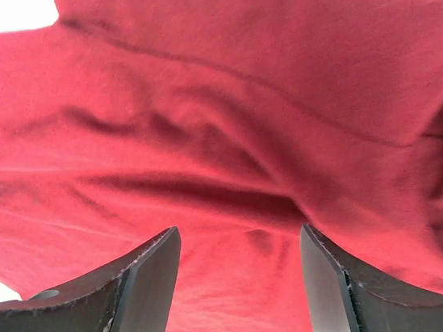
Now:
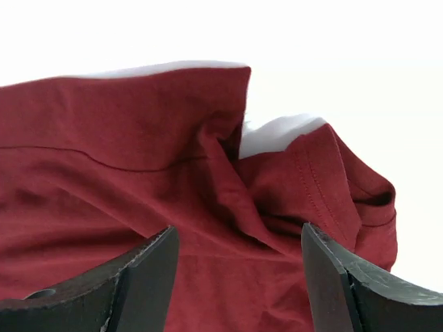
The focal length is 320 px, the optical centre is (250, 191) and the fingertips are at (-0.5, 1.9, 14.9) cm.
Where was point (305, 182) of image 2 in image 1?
out of view
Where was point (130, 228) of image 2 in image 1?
[288, 197]
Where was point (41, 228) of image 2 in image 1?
[171, 166]
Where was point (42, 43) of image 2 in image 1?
out of view
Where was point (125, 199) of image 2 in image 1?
[305, 163]
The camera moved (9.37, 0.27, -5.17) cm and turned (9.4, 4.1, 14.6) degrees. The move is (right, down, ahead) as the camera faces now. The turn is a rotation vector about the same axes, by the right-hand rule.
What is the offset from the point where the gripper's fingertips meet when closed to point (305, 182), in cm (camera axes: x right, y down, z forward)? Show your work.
Same point in image 1: out of view, so can't triangulate
Depth ~ 19.4 cm
Right of the camera = (x - centre x) * depth / focal length = (305 - 250) * 19.4 / 320 = 3.3 cm
Down from the camera = (y - centre y) * depth / focal length = (182 - 191) * 19.4 / 320 = -0.5 cm
From the fingertips = (right, down, depth) - fingertips = (3.3, -0.5, 19.4) - (-0.5, 1.9, 14.9) = (3.8, -2.4, 4.5) cm
If I closed now, would that point be between the fingertips? no
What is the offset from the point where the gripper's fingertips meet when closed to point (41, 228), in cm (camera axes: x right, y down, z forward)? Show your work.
Same point in image 1: (171, 166)
Lens distortion: small
With the camera's turn undone = (171, 166) rotated by (-9.4, -4.1, -14.6) degrees = (149, 242)
Parallax in x = 149 - 41 = 108 px
Pixels from centre = 149 - 250 = -101 px
Depth = (focal length * move right - pixels from centre * move ahead) / parallax = (320 * 9.37 - (-101) * (-5.17)) / 108 = (2998.4 - 522.17) / 108 = 2476.23 / 108 = 22.9 cm
Right of the camera ~ -15.2 cm
Down from the camera ~ 2.7 cm
From the fingertips = (right, down, depth) - fingertips = (-15.2, 2.7, 22.9) - (-0.5, 1.9, 14.9) = (-14.7, 0.8, 8.0) cm
If I closed now, would that point be between the fingertips? no
